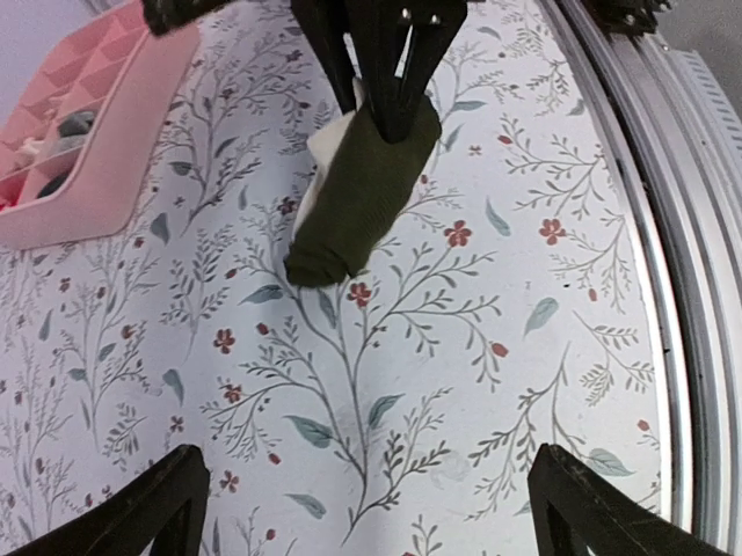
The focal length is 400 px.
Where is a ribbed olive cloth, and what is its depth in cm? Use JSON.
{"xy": [372, 176], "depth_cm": 17.7}
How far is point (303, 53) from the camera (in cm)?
34.7
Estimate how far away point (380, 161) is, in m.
0.178
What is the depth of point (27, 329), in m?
0.292
